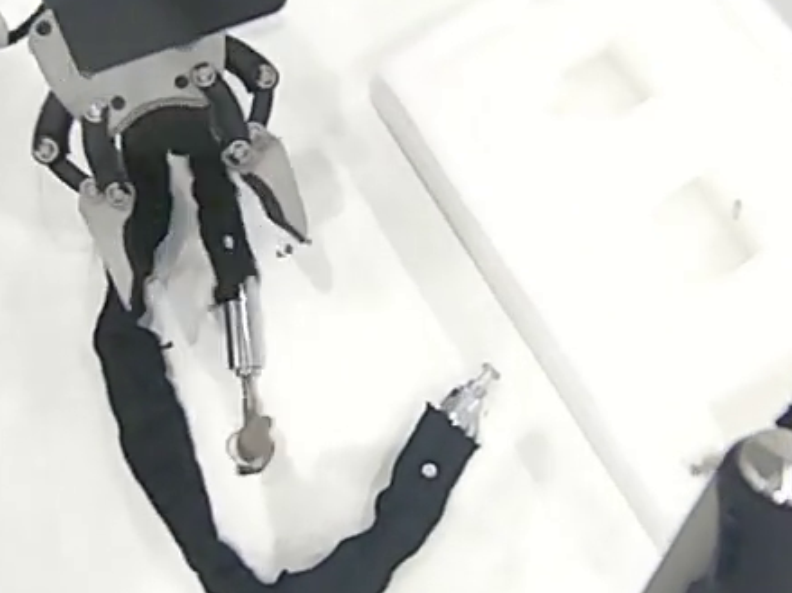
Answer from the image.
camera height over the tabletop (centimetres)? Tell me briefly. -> It's 45.2cm up.
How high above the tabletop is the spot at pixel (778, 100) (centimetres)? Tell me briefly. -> It's 3.3cm up.
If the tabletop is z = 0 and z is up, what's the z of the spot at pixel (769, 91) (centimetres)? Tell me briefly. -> It's 3.3cm up.
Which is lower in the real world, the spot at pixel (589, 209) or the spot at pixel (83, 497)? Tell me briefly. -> The spot at pixel (83, 497) is lower.
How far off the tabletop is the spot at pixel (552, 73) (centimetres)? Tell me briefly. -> It's 3.1cm up.
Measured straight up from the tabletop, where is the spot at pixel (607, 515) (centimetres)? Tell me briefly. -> It's 0.0cm up.
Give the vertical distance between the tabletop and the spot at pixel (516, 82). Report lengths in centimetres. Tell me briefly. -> Its height is 3.2cm.
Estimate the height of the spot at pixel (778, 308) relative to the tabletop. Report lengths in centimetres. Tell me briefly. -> It's 2.9cm up.
